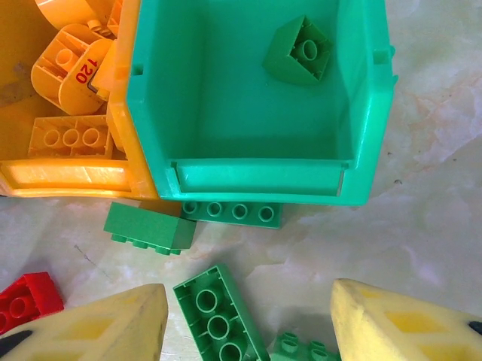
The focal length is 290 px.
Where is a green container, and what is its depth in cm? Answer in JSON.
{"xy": [230, 133], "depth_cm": 21.1}
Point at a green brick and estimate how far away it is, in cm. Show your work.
Position in the image: (166, 233)
Edges: (106, 220), (191, 241)
Apparent span = sqrt((191 - 106)**2 + (241 - 220)**2) = 88 px
Actual span ~ 5.5 cm
Depth = focal length * actual span / apparent span = 290 * 5.5 / 88 = 18.1 cm
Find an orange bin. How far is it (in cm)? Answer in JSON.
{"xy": [34, 171], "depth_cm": 18.6}
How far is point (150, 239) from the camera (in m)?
0.176
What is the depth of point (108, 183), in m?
0.181
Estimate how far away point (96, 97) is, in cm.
21.9
